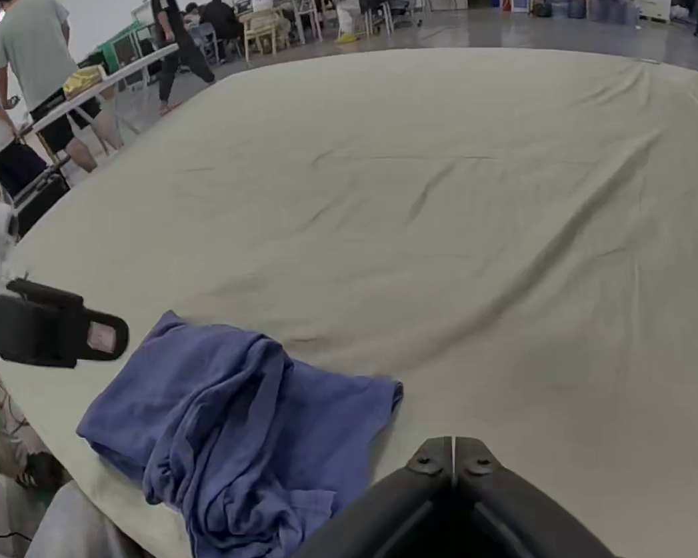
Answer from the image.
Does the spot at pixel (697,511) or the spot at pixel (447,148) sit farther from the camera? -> The spot at pixel (447,148)
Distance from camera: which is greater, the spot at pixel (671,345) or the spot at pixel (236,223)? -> The spot at pixel (236,223)
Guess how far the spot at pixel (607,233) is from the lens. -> 0.364 m
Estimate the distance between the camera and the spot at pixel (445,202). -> 0.477 m
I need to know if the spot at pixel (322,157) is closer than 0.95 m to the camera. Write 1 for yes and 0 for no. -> 1
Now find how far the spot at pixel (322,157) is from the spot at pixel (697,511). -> 0.700 m
